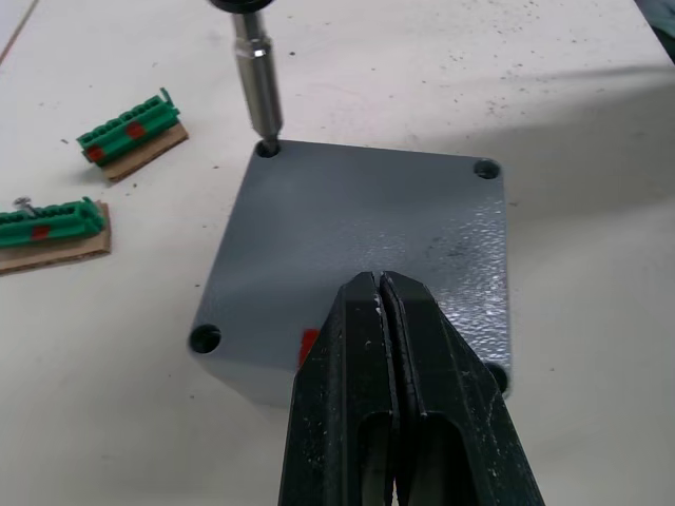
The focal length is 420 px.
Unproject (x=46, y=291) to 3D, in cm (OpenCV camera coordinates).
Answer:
(-12.5, 1.7, 17.6)

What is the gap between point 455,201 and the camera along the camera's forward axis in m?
0.115

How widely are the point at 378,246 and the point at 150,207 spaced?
0.427 ft

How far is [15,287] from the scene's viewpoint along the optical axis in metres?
0.178

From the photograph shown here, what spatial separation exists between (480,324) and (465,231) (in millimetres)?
26

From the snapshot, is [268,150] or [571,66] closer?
[268,150]

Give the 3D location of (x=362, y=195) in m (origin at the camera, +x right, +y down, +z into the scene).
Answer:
(0.007, -0.016, 0.117)

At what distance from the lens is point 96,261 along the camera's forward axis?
17.9 centimetres

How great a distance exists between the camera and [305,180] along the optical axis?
4.81 inches

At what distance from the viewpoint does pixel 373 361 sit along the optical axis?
0.214 feet

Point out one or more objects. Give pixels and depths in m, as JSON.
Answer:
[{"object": "lid", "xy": [370, 231], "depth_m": 0.110}]

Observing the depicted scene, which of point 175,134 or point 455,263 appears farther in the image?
point 175,134

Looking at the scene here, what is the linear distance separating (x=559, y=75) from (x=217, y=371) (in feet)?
0.754

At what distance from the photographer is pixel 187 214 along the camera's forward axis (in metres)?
0.189

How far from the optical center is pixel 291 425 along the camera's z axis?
5.9 centimetres

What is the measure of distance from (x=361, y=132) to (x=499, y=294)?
130mm

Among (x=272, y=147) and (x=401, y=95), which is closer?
(x=272, y=147)

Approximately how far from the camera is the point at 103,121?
8.68 inches
